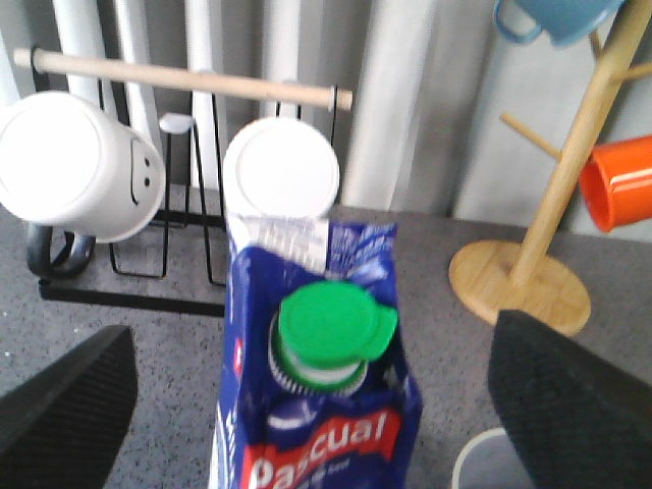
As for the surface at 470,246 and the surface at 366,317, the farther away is the surface at 470,246.
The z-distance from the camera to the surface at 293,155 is 32.8cm.
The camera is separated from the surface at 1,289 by 41.8cm.
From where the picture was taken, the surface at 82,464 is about 7.9cm away.
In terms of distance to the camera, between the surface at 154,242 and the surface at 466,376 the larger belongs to the surface at 154,242.
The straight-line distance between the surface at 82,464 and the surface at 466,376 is 35.9cm.
